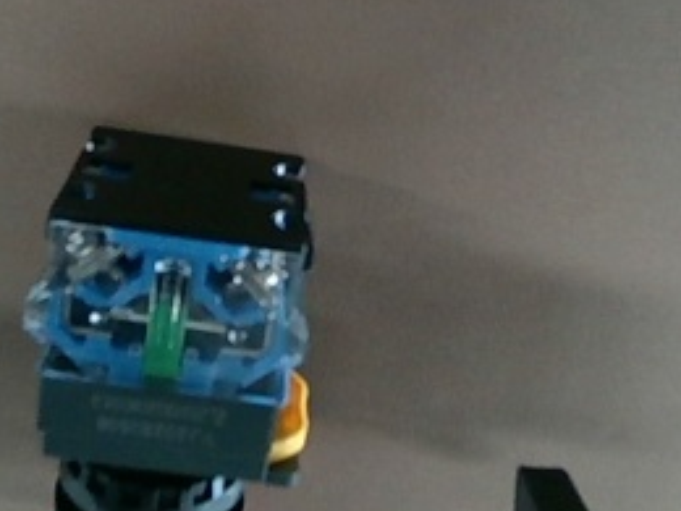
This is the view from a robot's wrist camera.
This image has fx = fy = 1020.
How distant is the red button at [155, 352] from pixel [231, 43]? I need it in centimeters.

4.4 cm

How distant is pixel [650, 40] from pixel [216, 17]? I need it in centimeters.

6.1 cm

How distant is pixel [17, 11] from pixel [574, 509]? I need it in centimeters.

10.1 cm

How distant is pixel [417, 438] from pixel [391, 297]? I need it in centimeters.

2.9 cm

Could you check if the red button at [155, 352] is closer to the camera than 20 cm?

yep

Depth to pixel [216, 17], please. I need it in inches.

5.5 in

